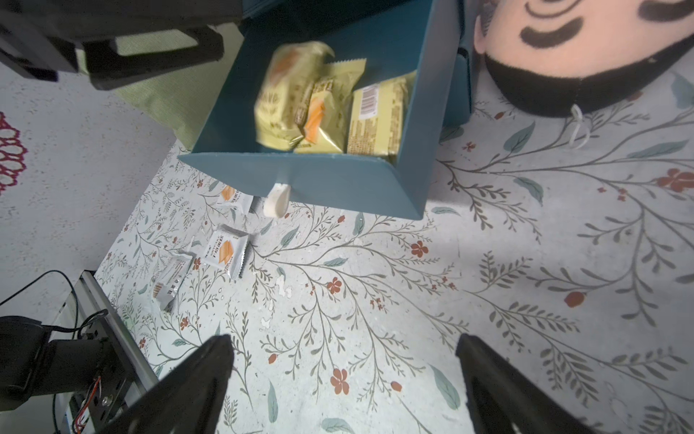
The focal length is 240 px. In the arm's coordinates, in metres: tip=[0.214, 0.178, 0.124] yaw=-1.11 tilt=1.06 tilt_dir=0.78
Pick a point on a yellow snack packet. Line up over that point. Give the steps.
Yellow snack packet: pixel (280, 109)
Going straight down, the gripper lands at: (420, 356)
Offset right in the image ≈ -0.050 m
Offset up in the image ≈ 0.149 m
Image right, in the arm's axes = (cos(yaw), sin(yaw)) = (cos(-1.11), sin(-1.11)) = (0.445, -0.896)
Image up, in the arm's axes = (-sin(yaw), cos(yaw)) = (0.896, 0.445)
Move = offset right × image right + offset up × image up = -0.050 × (0.445, -0.896) + 0.149 × (0.896, 0.445) = (0.111, 0.111) m
Target = tip + move = (0.214, 0.178) + (0.111, 0.111) = (0.325, 0.289) m
Distance to move = √(0.111² + 0.111²) = 0.157 m
Lined up to begin with (within 0.02 m)? 0.157 ≥ 0.02, so no
